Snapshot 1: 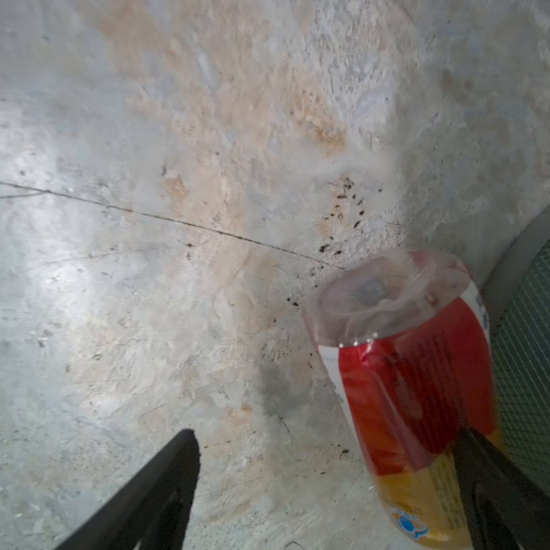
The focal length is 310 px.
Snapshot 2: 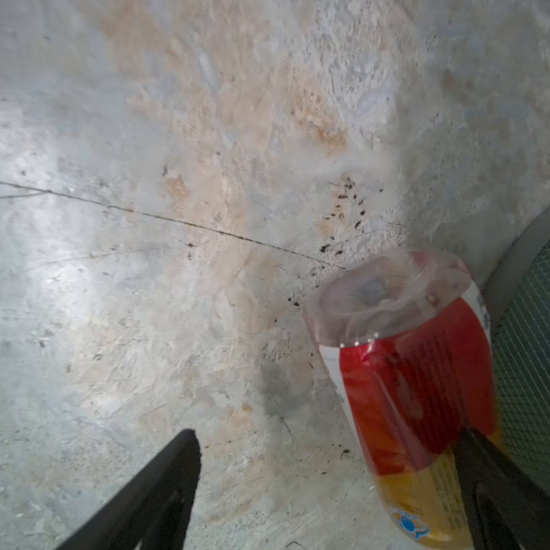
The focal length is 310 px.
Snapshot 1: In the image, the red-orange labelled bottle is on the right.
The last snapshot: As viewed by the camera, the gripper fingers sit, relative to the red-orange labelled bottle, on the left.
